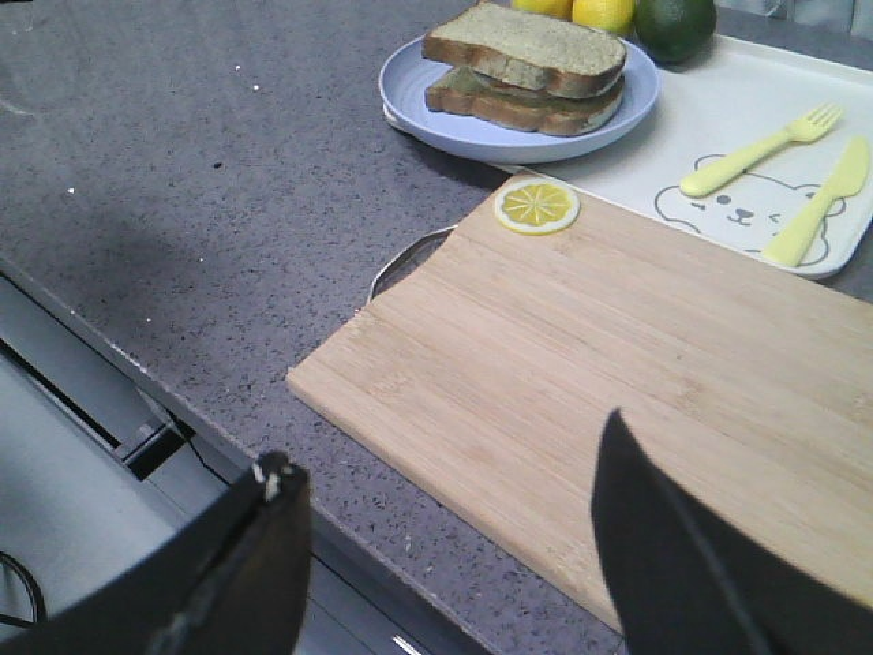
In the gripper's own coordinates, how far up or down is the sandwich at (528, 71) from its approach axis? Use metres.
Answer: 0.062 up
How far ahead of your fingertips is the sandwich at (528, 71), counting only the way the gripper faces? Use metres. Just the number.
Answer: 0.424
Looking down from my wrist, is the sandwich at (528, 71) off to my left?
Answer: nope
